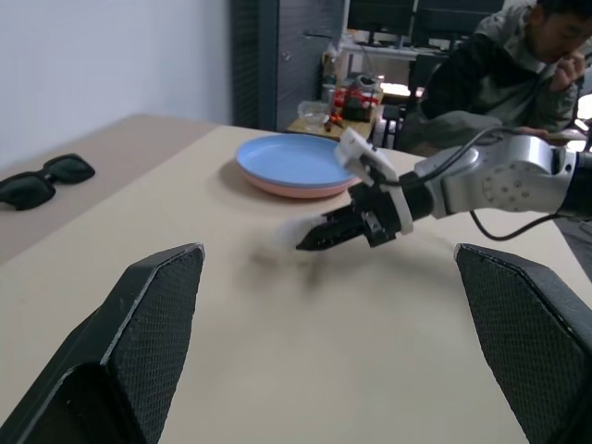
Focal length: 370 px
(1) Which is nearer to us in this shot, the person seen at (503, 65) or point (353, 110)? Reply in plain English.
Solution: Pretty sure it's the person seen at (503, 65).
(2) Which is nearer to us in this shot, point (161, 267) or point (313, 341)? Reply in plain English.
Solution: Pretty sure it's point (161, 267).
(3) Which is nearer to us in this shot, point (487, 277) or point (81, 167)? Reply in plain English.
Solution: Pretty sure it's point (487, 277).
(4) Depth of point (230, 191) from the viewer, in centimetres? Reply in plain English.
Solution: Looks like 50.6 centimetres.
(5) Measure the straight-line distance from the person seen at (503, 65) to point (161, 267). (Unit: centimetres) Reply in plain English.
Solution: Best guess: 120.2 centimetres.
